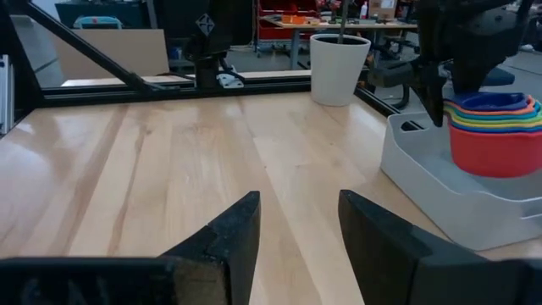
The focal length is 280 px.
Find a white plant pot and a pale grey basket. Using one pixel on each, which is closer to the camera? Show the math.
White plant pot: at (337, 59), depth ~ 56.3 cm
Pale grey basket: at (484, 210), depth ~ 27.2 cm
Compare the depths: 27.2 < 56.3
Closer: pale grey basket
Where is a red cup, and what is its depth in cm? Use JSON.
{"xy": [489, 155], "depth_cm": 27.9}
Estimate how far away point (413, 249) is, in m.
0.061
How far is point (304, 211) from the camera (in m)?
0.347
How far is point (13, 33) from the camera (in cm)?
48.5
